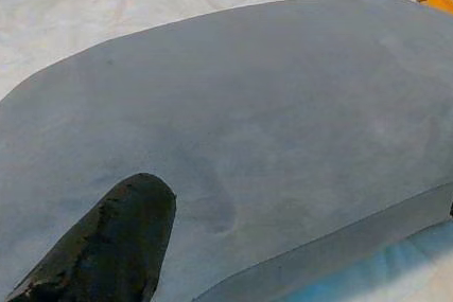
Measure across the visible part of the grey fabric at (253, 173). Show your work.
Physical size ≈ 18.4 cm
Endpoints: (186, 21), (302, 284)
Size in pixels = √((302 − 186)² + (284 − 21)²) = 287 px
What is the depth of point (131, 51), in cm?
25.7
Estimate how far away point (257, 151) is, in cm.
20.9
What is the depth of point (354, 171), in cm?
22.1
